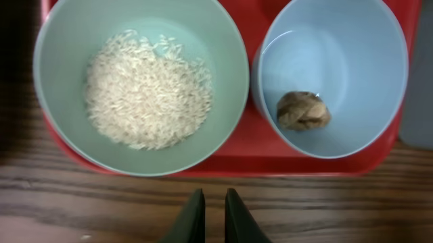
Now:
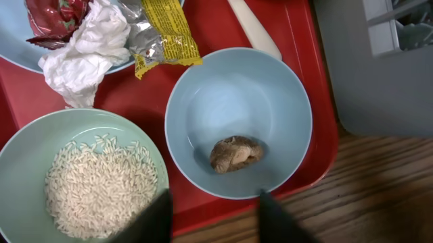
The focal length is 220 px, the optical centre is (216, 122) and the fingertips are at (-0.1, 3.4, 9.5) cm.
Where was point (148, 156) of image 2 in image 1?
[208, 81]
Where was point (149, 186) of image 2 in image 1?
[199, 112]
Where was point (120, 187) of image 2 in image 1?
[172, 100]
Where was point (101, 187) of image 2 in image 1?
[151, 91]
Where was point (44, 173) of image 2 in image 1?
[90, 52]
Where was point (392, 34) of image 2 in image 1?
out of view
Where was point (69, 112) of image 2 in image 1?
out of view
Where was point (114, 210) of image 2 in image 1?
[158, 122]
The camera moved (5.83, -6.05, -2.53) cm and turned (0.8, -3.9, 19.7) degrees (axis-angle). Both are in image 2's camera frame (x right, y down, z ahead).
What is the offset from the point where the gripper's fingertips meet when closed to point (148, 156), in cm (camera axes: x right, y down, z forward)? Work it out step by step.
Same point in image 1: (208, 81)
Lens distortion: small
Corrected for the turn = (208, 81) rotated by (-0.8, 3.9, -19.7) degrees = (210, 87)
Shift in y = 87 − 156 = -69 px
Pixels from centre = 87 − 122 = -35 px
Depth = (focal length × move down − pixels from centre × move ahead) ÷ shift = (220 × (-6.05) − (-35) × (-2.53)) ÷ (-69) = (-1331 − 88.55) ÷ (-69) = -1419.55 ÷ (-69) = 20.6 cm
Right of the camera = (x − centre x) × depth ÷ focal length = (148 − 216) × 20.6 ÷ 220 = -6.4 cm
Down from the camera = (y − centre y) × depth ÷ focal length = (156 − 122) × 20.6 ÷ 220 = 3.2 cm
From the fingertips = (right, down, depth) − fingertips = (-6.4, 3.2, 20.6) − (-0.1, 3.4, 9.5) = (-6.3, -0.2, 11.1) cm
If I closed now, would that point be between the fingertips? no
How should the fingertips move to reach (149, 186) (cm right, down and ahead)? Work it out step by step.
Same point in image 1: (199, 112)
Lens distortion: small
Corrected for the turn = (199, 112) rotated by (-0.8, 3.9, -19.7) degrees = (212, 119)
Shift in y = 119 − 186 = -67 px
Pixels from centre = 119 − 122 = -3 px
Depth = (focal length × move down − pixels from centre × move ahead) ÷ shift = (220 × (-6.05) − (-3) × (-2.53)) ÷ (-67) = (-1331 − 7.59) ÷ (-67) = -1338.59 ÷ (-67) = 20.0 cm
Right of the camera = (x − centre x) × depth ÷ focal length = (149 − 216) × 20.0 ÷ 220 = -6.1 cm
Down from the camera = (y − centre y) × depth ÷ focal length = (186 − 122) × 20.0 ÷ 220 = 5.8 cm
From the fingertips = (right, down, depth) − fingertips = (-6.1, 5.8, 20.0) − (-0.1, 3.4, 9.5) = (-6.0, 2.4, 10.5) cm
If I closed now, would that point be between the fingertips? no
